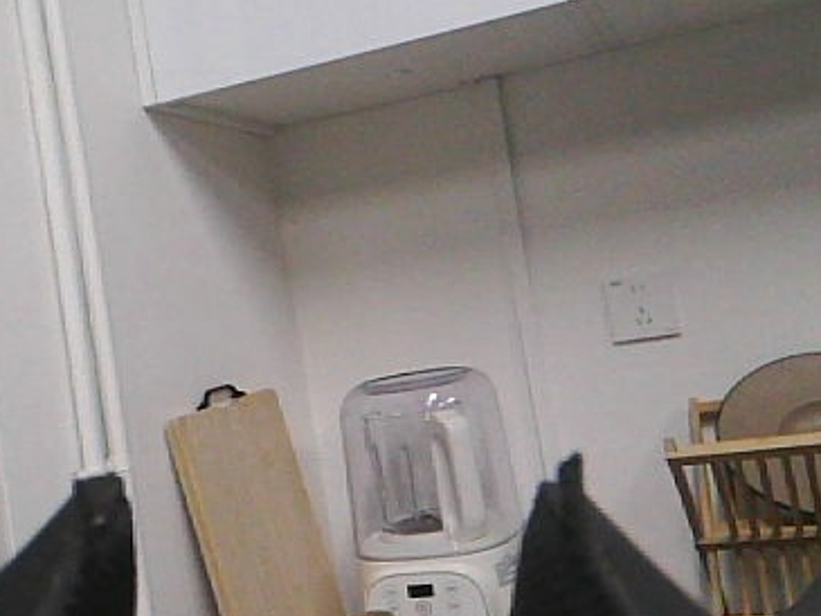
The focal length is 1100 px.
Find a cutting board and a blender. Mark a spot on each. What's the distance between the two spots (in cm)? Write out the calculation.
Cutting board: at (264, 533), depth: about 124.6 cm
Blender: at (430, 500), depth: about 128.0 cm
Difference across the image: about 19.3 cm
Depth difference = 128.0 - 124.6 = 3.4 cm
Straight-line distance = sqrt(difference across the image^2 + depth difference^2) = sqrt(19.3^2 + 3.4^2) = 19.6 cm
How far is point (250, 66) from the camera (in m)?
1.223
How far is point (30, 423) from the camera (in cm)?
96.8
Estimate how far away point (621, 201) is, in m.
1.393
